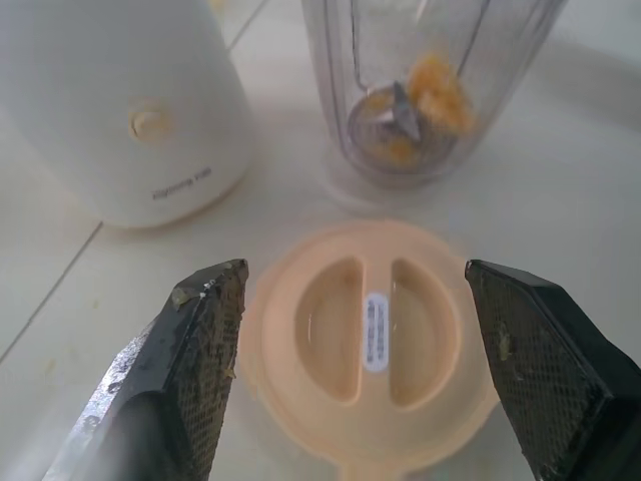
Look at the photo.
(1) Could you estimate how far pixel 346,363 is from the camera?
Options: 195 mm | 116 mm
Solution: 195 mm
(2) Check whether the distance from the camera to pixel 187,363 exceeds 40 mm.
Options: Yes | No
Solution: Yes
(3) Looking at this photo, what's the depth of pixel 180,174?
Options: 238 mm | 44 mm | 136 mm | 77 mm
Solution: 238 mm
